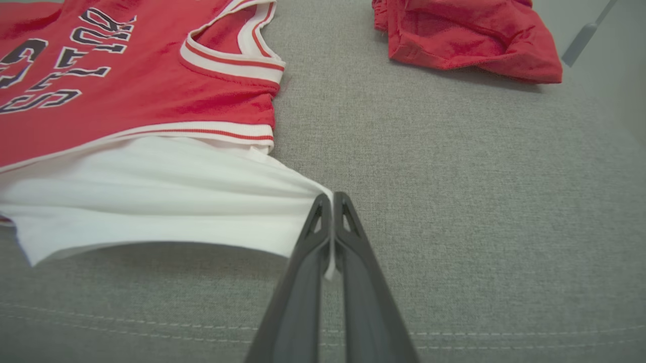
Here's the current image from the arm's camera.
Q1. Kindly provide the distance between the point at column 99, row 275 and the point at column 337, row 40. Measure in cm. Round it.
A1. Around 27 cm.

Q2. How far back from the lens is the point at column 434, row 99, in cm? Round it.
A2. That's 20 cm.

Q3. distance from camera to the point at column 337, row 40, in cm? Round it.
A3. 25 cm from the camera.

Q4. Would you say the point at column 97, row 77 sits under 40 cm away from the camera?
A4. Yes.

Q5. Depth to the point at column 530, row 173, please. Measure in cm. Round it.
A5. Somewhere near 16 cm.

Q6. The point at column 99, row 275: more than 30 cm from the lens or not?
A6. No.

